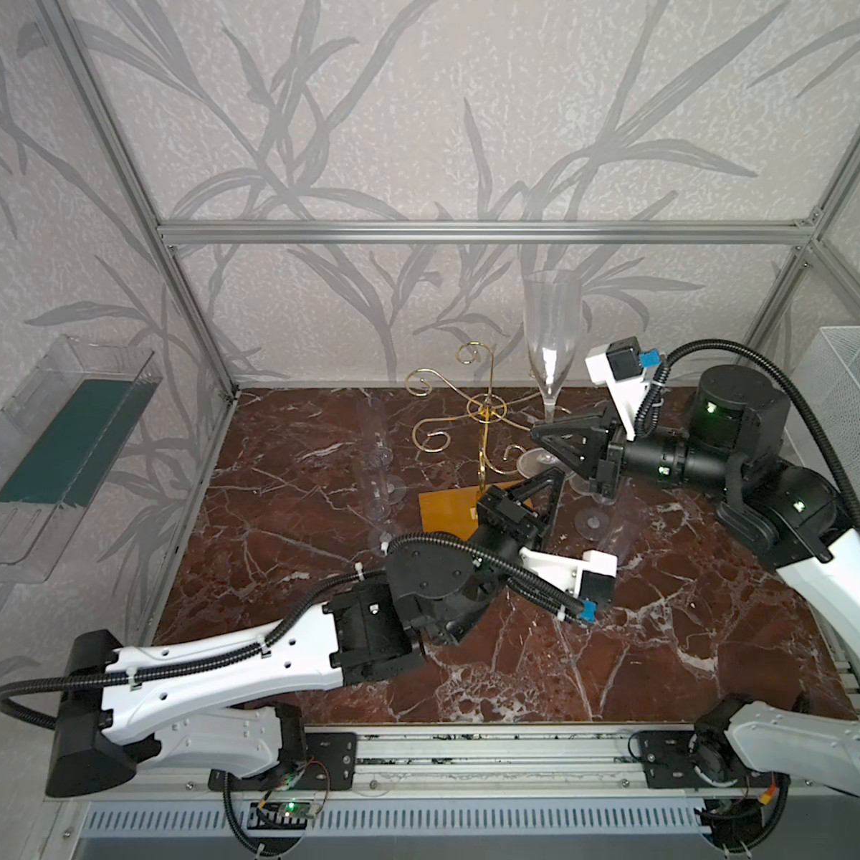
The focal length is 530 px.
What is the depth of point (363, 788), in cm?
73.7
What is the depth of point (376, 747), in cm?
77.0
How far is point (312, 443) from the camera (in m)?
1.129
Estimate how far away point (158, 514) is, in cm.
100.5
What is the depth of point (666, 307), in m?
1.130
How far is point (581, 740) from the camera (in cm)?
78.6
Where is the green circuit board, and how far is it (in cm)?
(300, 809), 71.5 cm
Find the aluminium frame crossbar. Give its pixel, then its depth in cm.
(780, 231), 96.0 cm
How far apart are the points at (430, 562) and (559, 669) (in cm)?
53.1
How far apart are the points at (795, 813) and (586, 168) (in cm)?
101.3
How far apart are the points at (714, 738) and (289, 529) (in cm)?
75.1
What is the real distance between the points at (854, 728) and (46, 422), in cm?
102.8
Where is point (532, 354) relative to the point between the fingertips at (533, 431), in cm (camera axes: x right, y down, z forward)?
-0.8, -7.7, -5.1
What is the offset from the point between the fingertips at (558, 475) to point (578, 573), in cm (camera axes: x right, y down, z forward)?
0.3, 8.4, -8.2
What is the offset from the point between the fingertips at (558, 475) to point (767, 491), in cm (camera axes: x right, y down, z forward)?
15.4, 0.4, -12.1
